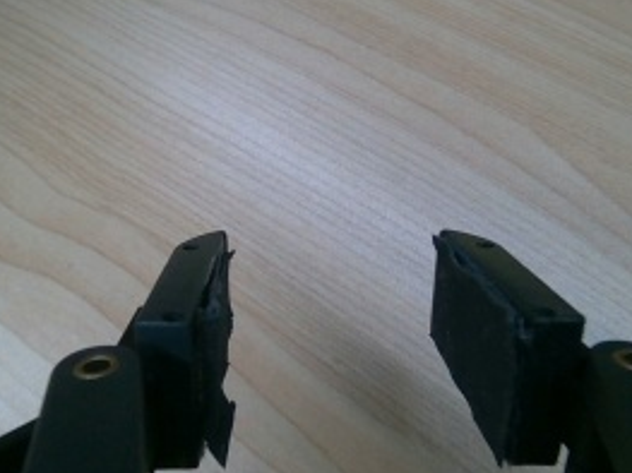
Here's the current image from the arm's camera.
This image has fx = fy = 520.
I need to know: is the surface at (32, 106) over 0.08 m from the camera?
yes

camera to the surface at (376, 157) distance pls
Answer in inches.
6.4

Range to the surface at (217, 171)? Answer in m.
0.165

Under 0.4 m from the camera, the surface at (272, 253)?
yes

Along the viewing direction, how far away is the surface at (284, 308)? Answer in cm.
14.7

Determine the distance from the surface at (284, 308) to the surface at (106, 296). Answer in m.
0.053

